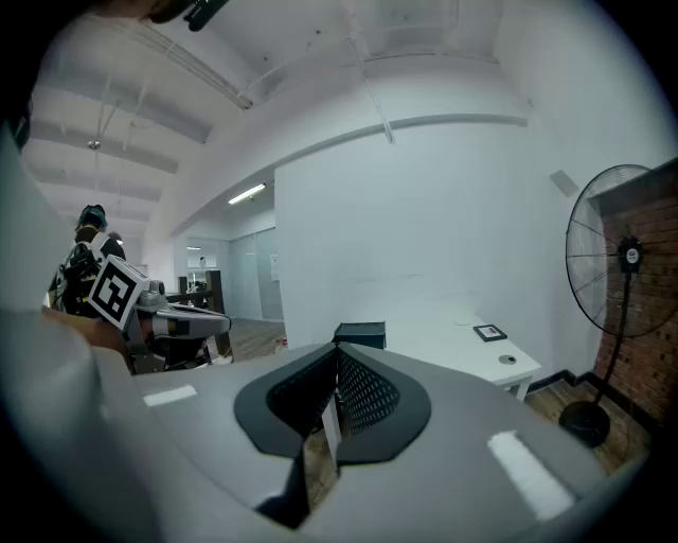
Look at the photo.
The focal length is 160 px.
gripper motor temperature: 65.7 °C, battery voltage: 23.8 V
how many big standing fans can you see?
just one

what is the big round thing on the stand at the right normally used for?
it's used to blow air around and keep a room cool.

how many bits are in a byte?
eight bits

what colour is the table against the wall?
white

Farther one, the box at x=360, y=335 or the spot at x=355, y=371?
the box at x=360, y=335

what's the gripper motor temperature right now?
65.7 °C

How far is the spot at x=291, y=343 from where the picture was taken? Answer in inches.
47.3in

